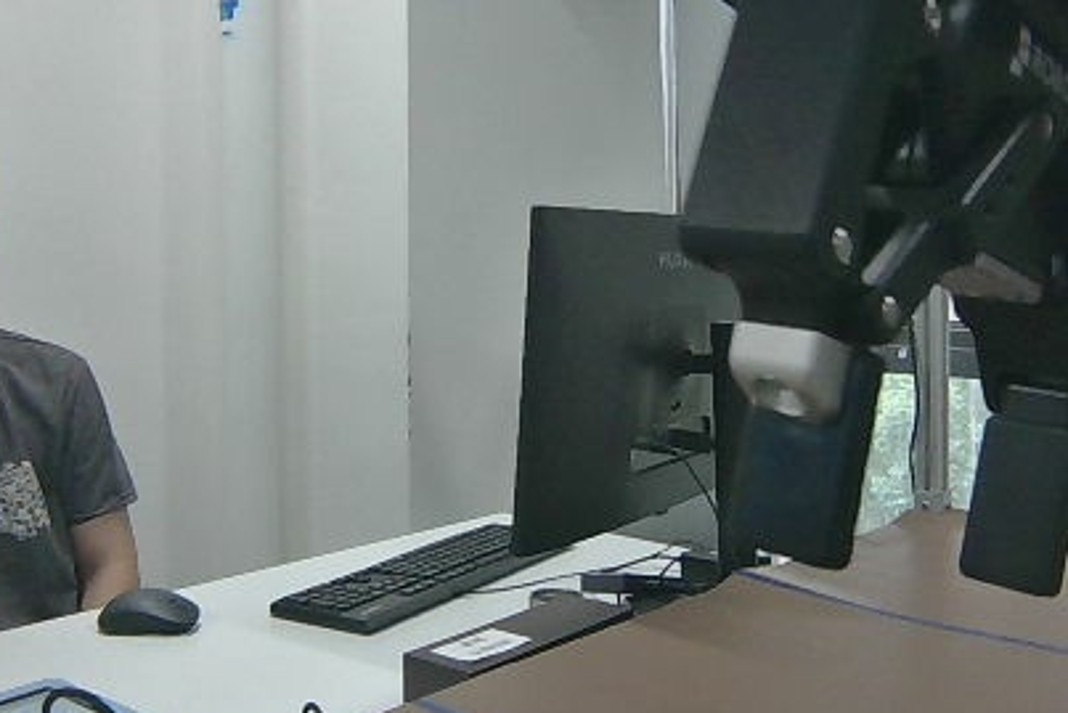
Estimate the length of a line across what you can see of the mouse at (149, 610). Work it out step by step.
Physical size ≈ 10.0 cm
Edges: (102, 610), (200, 610)
Size in the image = 200 - 102 = 98 px
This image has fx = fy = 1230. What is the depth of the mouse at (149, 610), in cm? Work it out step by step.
Distance = focal length × physical size / size in the image = 1230 × 10.0 / 98 = 125.5 cm
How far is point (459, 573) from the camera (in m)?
1.47
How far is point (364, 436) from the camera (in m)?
2.54
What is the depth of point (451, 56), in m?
2.55
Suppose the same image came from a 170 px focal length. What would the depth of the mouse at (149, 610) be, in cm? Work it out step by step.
Distance = focal length × physical size / size in the image = 170 × 10.0 / 98 = 17.3 cm
